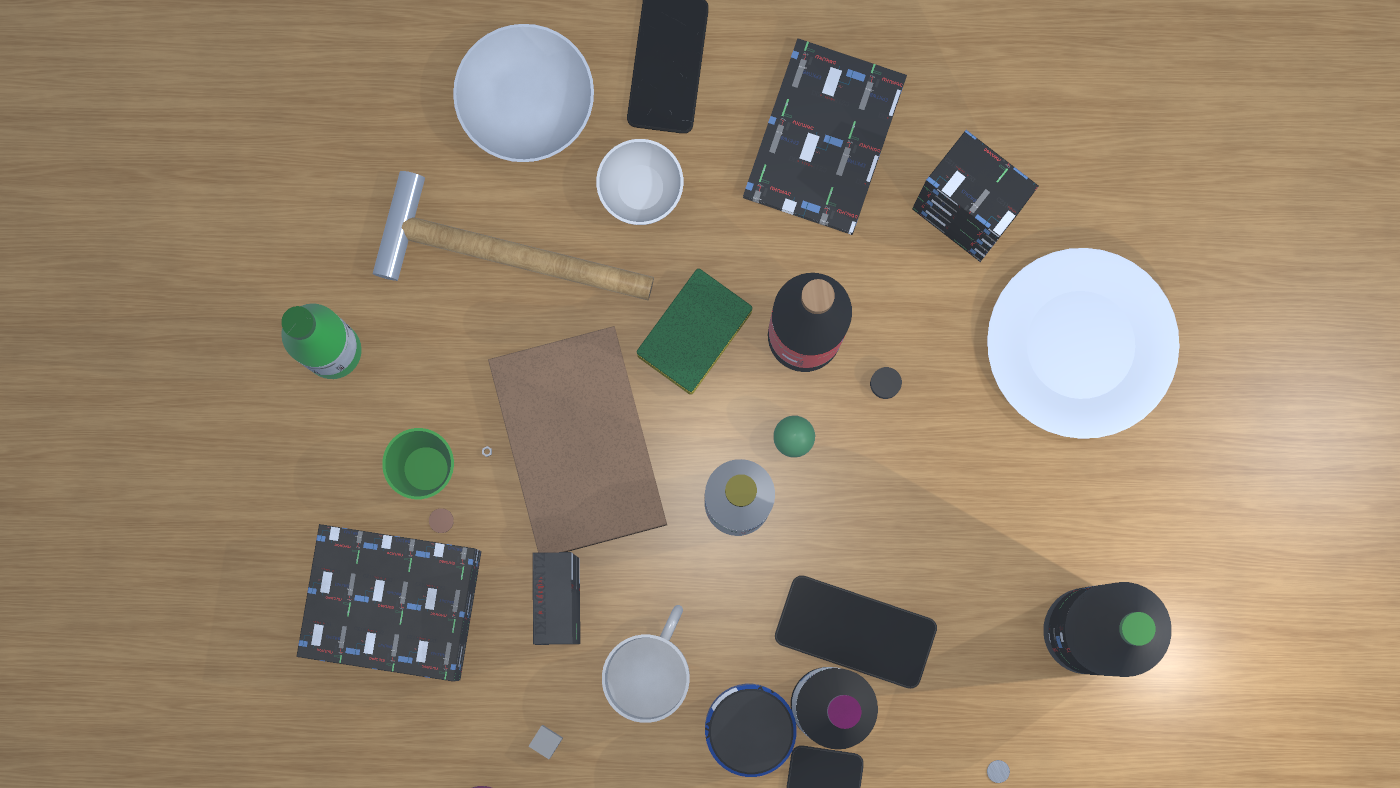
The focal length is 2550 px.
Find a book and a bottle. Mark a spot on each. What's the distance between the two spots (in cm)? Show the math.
Book: pixel (824, 136), depth ≈ 263.5 cm
Bottle: pixel (739, 497), depth ≈ 240.1 cm
Difference across the image ≈ 37.4 cm
Depth difference = 263.5 - 240.1 = 23.4 cm
Straight-line distance = √(difference across the image² + depth difference²) = √(37.4² + 23.4²) = 44.1 cm
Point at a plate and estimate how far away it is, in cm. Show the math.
Position in the image: (1083, 343)
Edges: (988, 343), (1178, 343)
Size in pixels = 1178 - 988 = 190 px
Actual size ≈ 19.4 cm
Distance from the camera = focal length × actual size / size in pixels = 2550 × 19.4 / 190 = 260.4 cm
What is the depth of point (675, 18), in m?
2.653
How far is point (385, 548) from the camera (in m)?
2.529
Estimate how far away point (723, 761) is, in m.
2.467
